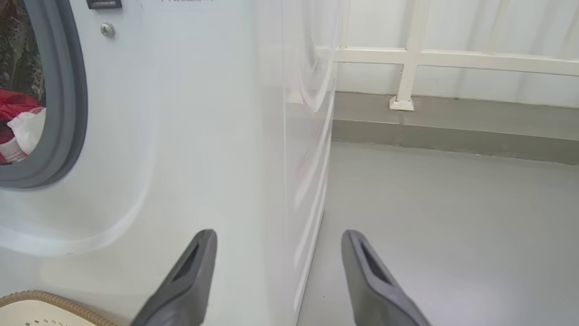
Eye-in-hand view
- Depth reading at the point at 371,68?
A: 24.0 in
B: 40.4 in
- B
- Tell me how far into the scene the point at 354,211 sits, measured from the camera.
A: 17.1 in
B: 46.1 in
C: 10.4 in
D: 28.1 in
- D
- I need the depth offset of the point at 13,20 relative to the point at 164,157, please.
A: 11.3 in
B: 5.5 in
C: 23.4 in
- A
